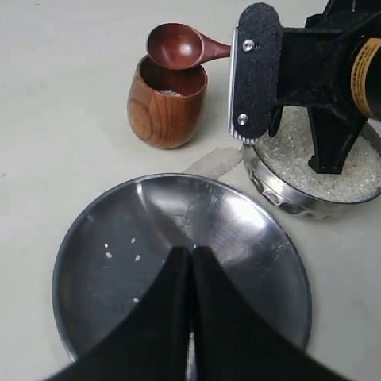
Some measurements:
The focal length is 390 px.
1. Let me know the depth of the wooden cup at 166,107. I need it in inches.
The wooden cup at 166,107 sits about 13.5 in away.
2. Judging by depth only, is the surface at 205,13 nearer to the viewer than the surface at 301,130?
No.
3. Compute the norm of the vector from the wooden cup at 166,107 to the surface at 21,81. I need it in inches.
The distance is about 6.9 in.
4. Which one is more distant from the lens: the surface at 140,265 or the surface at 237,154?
The surface at 237,154.
